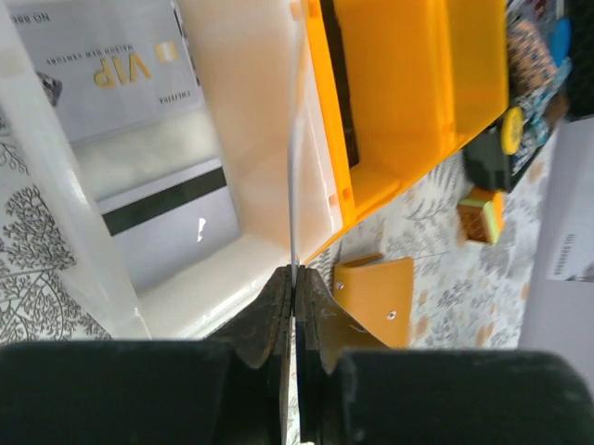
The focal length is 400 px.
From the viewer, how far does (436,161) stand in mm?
287

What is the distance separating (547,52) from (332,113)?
33.8cm

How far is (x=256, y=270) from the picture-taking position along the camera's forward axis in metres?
0.228

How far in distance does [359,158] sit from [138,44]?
190 millimetres

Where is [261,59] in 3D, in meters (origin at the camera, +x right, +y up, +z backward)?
(-0.017, 0.077, -0.189)

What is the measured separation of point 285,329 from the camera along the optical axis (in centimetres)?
8.6

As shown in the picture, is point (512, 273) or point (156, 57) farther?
point (512, 273)

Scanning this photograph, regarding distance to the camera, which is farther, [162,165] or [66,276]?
[162,165]

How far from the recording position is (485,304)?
63.0cm

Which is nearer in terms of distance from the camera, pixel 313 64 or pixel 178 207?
pixel 313 64

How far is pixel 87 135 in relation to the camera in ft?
0.591

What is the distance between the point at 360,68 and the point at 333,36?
29 mm

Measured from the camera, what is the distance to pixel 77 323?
0.201m

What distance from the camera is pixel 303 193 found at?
0.207m

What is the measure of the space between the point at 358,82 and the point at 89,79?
0.188 metres

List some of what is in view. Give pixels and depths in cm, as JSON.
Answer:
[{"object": "white tray", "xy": [186, 297], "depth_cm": 21.9}]

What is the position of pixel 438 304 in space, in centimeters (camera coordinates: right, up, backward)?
(18.0, -10.4, -50.2)

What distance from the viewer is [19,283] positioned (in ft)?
0.594
